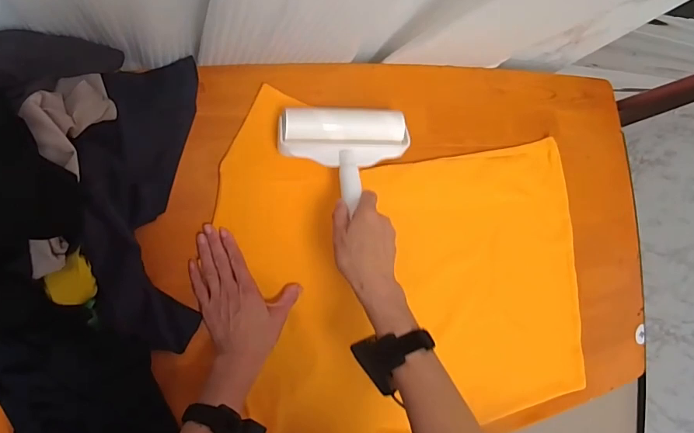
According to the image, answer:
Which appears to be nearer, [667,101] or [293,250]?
[293,250]

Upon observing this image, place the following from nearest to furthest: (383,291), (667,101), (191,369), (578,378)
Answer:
1. (383,291)
2. (191,369)
3. (578,378)
4. (667,101)

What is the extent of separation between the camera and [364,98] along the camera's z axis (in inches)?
26.25

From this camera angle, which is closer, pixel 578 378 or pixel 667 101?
pixel 578 378

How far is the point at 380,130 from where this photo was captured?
621 mm

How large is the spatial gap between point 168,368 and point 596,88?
852 mm

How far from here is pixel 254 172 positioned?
613 mm

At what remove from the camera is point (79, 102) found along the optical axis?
1.606 feet

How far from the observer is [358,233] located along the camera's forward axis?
0.531 metres

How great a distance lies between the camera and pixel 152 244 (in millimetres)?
567

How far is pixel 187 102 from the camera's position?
595mm

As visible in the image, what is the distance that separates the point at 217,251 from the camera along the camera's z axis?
581 mm

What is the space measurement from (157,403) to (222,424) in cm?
13.7

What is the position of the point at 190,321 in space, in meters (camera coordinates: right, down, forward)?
(-0.195, 0.133, 0.567)

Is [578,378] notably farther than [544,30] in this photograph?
Yes

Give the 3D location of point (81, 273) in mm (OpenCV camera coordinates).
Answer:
(-299, 68, 479)

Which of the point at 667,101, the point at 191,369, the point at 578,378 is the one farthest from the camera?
the point at 667,101

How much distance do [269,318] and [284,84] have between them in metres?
0.312

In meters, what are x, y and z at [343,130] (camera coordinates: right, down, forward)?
(-0.005, -0.111, 0.609)

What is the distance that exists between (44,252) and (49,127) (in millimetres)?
129

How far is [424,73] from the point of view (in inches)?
27.57

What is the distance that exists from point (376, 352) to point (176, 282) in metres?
0.261

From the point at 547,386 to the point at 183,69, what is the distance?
743 millimetres
